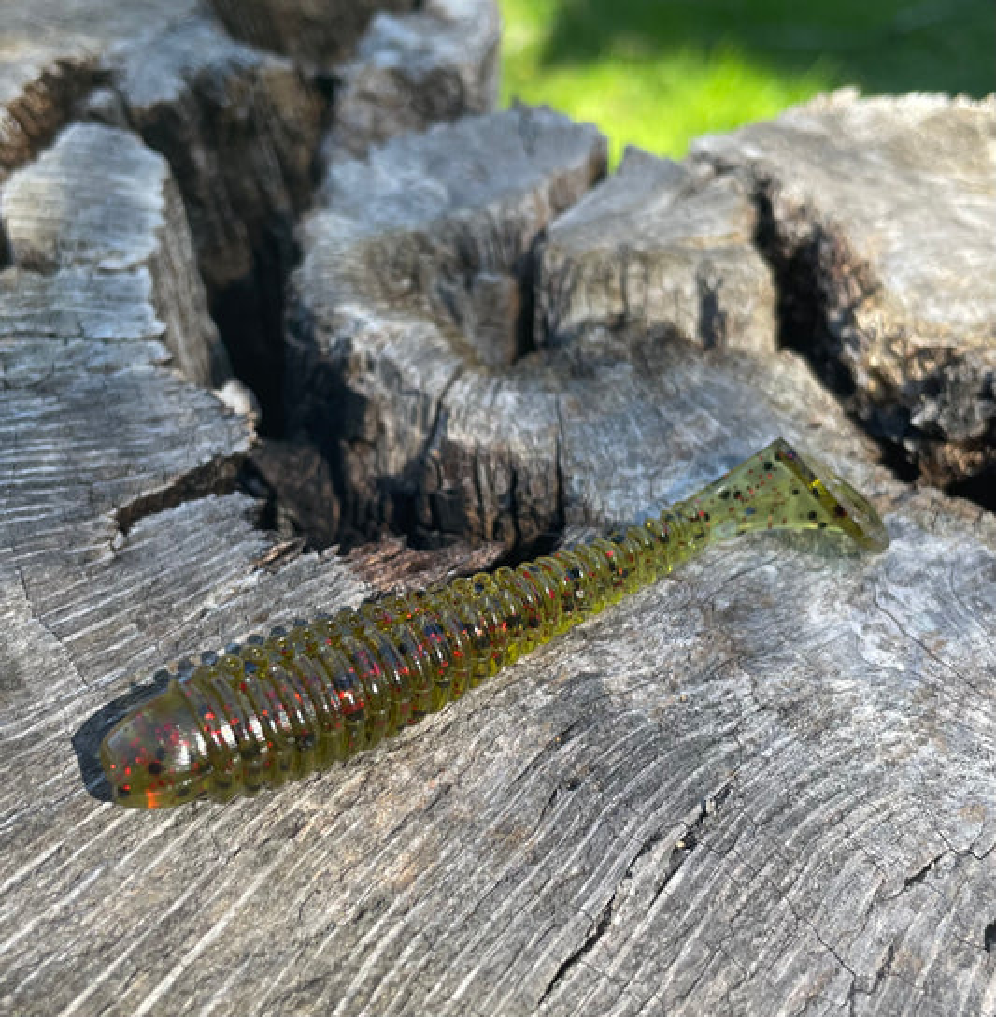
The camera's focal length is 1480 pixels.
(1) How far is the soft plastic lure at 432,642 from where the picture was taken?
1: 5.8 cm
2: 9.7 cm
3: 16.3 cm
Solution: 3
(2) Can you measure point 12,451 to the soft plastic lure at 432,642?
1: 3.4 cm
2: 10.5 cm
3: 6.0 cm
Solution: 3
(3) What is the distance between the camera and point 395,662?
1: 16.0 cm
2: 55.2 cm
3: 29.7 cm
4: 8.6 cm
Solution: 1
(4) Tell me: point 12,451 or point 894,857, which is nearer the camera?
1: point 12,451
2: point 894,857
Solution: 2
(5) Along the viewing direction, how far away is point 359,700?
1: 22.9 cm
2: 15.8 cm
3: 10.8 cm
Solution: 2
